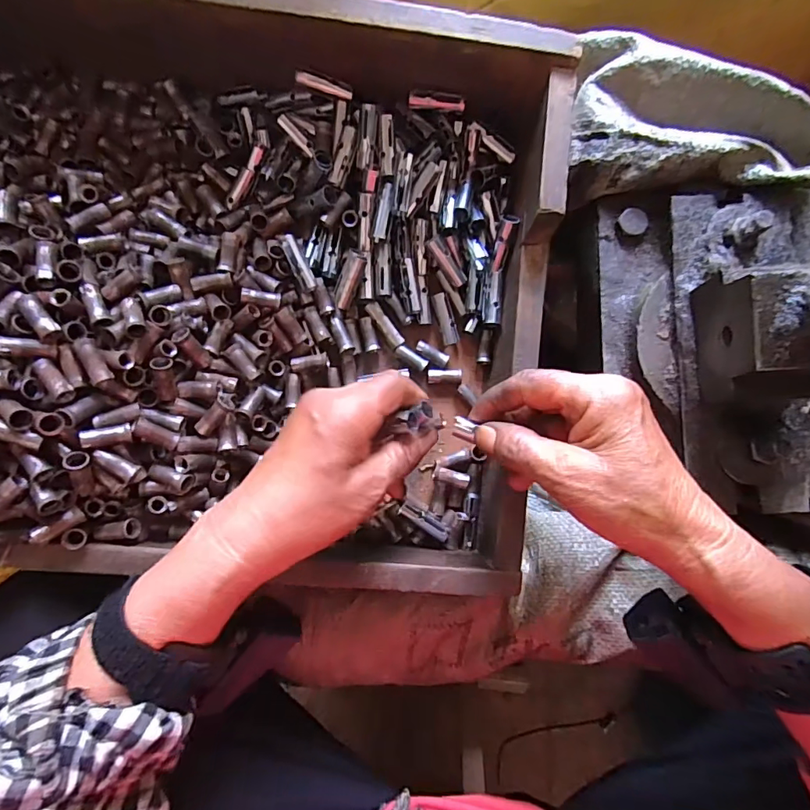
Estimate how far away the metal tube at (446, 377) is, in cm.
34.5
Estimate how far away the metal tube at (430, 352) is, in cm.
34.4
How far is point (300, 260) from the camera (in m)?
0.313
